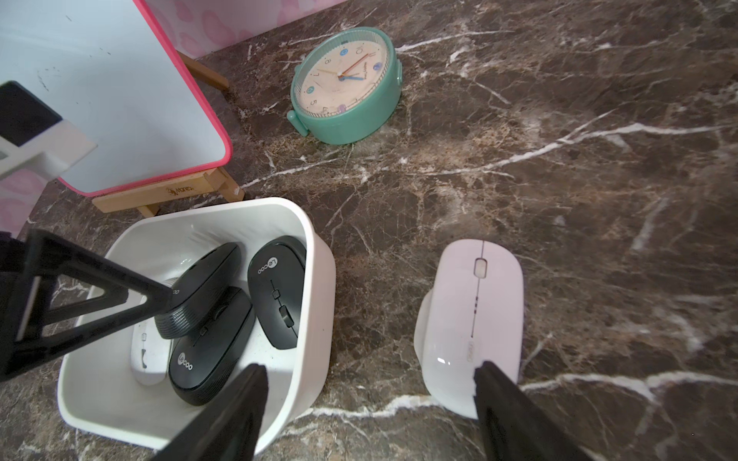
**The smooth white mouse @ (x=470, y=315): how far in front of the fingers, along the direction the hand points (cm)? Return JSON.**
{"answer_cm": 6.4}

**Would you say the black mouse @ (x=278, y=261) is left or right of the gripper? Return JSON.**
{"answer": "left"}

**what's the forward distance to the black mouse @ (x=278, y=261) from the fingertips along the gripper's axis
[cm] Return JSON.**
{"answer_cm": 13.1}

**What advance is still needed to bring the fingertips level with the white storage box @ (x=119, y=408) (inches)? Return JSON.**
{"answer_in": 3.0}

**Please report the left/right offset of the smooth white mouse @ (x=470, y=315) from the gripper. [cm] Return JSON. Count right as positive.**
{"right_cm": 6.6}

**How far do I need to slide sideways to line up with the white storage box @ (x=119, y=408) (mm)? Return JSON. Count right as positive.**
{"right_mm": -221}

